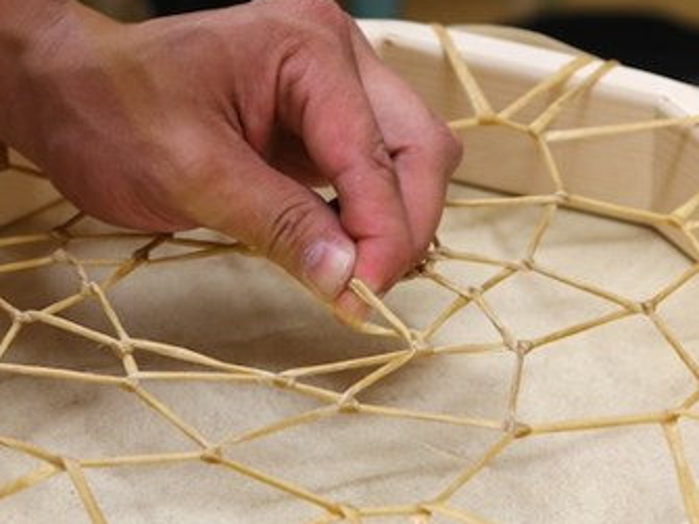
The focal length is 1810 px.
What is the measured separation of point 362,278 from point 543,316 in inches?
4.4

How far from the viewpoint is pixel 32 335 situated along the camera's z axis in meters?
0.76

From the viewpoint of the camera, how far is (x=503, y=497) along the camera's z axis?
669 mm

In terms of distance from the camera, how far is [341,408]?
0.67 meters

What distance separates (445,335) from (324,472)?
0.11 metres

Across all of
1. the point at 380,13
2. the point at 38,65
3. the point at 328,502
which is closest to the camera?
the point at 328,502

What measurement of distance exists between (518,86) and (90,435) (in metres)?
0.27

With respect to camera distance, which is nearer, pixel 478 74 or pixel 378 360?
pixel 378 360

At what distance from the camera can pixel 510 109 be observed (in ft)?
2.69

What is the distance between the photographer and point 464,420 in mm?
671

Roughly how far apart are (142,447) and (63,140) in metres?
0.14

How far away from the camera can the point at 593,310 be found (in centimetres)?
78

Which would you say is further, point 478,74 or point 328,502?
point 478,74

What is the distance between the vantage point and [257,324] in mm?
770

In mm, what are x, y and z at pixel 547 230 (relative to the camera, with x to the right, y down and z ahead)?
(91, -14, 828)

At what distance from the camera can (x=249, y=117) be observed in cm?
75

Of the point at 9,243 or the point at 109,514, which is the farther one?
the point at 9,243

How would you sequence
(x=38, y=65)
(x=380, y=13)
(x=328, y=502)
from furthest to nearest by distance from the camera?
1. (x=380, y=13)
2. (x=38, y=65)
3. (x=328, y=502)

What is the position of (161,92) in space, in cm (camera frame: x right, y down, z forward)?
(-8, -7, 74)

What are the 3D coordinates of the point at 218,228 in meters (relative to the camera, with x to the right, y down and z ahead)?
(-0.05, -0.01, 0.72)

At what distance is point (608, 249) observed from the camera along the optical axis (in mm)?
818

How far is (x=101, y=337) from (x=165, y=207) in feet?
0.22

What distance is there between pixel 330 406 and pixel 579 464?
0.10 m
